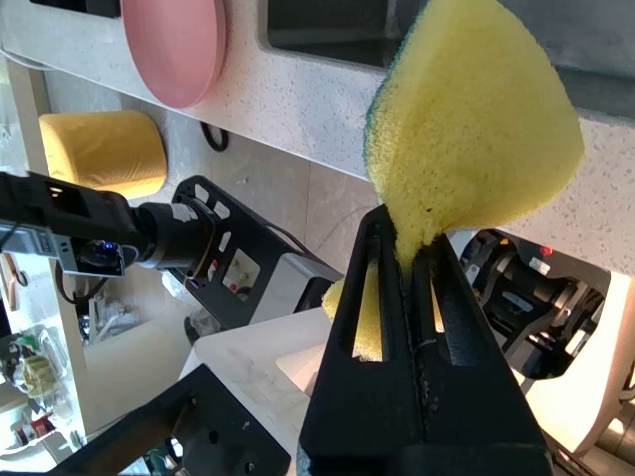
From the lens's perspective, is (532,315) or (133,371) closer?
(532,315)

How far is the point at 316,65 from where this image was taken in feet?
1.470

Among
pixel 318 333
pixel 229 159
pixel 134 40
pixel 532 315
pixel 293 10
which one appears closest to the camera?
pixel 318 333

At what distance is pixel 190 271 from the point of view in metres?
0.666

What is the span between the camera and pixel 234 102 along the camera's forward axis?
55.1cm

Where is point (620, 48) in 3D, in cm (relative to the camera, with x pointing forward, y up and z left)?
(42.6, 18.5, -29.4)

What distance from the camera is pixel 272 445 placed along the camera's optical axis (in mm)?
282

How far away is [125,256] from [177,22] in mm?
287

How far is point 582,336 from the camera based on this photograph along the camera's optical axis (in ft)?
3.273

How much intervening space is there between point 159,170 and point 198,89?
1.934 meters

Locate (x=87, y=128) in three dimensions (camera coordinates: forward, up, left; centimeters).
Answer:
(212.3, 48.2, 100.9)

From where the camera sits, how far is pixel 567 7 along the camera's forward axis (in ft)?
1.474

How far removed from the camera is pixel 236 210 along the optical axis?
64.6 cm

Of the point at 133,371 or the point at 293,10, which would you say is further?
the point at 133,371

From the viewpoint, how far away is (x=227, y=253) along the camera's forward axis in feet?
2.121

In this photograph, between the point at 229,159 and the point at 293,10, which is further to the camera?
the point at 229,159

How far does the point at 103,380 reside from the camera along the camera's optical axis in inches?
65.33

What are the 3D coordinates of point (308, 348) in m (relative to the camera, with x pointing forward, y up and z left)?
(0.396, -0.094, 0.007)

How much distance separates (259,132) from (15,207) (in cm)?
25.0

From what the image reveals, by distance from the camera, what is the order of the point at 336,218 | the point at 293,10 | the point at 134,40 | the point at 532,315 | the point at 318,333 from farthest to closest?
the point at 336,218, the point at 532,315, the point at 134,40, the point at 293,10, the point at 318,333

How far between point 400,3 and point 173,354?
1714mm

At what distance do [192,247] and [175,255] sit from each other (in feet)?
0.079

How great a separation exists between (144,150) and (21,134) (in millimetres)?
1199
